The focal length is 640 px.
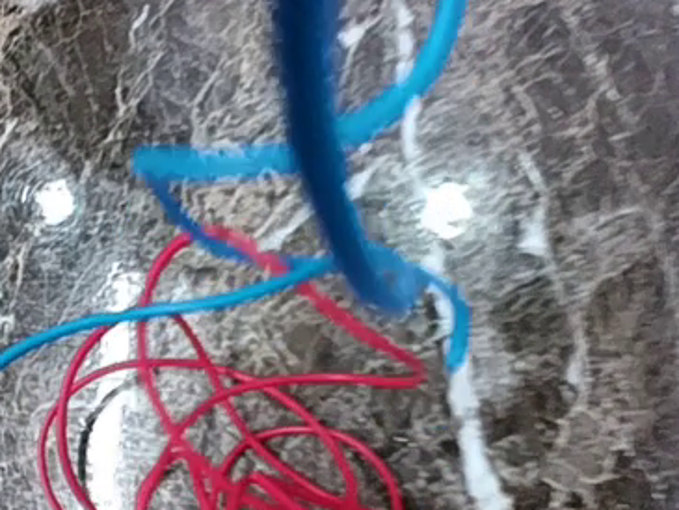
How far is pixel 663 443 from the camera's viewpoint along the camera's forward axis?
12.8cm

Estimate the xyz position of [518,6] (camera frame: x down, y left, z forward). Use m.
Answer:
(-0.070, -0.050, 0.165)

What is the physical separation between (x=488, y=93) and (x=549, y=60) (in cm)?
2.1

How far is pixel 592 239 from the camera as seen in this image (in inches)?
5.65

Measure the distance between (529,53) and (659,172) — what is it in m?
0.046

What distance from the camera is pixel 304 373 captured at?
0.137 metres

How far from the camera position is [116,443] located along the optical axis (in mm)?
133

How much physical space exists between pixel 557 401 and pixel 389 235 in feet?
0.175

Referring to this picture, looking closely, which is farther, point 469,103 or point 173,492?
point 469,103

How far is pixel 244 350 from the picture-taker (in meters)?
0.139

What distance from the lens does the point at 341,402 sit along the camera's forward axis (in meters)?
0.135

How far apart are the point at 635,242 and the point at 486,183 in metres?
0.039

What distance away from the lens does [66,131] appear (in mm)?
158

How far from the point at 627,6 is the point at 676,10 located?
1.7cm

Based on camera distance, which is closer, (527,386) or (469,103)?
(527,386)

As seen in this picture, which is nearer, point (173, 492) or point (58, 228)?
point (173, 492)

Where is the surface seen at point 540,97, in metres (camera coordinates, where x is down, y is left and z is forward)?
(-0.041, -0.052, 0.156)

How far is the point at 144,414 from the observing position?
0.444ft

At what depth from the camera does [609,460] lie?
0.420 feet

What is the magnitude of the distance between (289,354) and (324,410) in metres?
0.015

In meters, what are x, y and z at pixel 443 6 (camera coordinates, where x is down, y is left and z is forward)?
(-0.068, -0.029, 0.165)
